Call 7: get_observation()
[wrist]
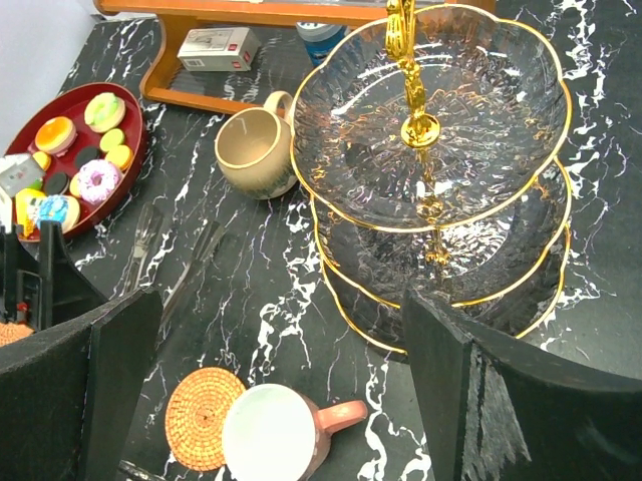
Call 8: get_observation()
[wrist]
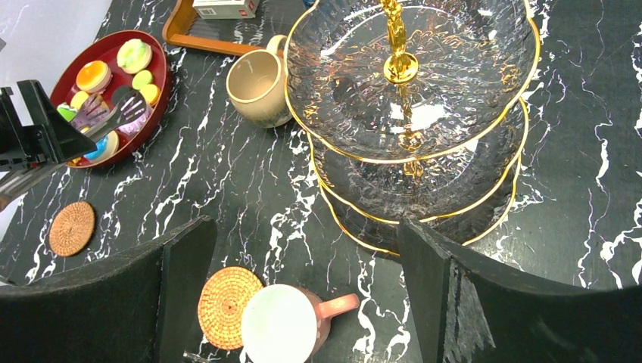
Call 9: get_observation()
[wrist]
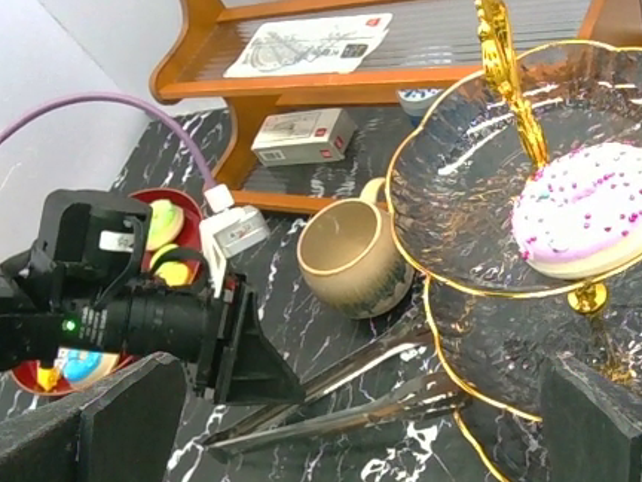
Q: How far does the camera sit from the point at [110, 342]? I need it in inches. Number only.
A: 19.5
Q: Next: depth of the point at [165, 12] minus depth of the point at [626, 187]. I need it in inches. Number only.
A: 26.7
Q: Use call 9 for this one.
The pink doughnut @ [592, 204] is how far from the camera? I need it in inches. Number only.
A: 9.9
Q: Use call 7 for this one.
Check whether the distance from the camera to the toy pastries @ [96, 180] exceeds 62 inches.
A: No.
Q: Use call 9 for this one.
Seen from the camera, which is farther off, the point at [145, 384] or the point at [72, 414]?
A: point at [145, 384]
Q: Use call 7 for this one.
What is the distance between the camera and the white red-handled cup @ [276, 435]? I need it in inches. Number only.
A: 13.8
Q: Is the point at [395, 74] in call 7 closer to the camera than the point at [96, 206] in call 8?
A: Yes.
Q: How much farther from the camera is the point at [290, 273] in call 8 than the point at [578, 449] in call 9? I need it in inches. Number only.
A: 12.9
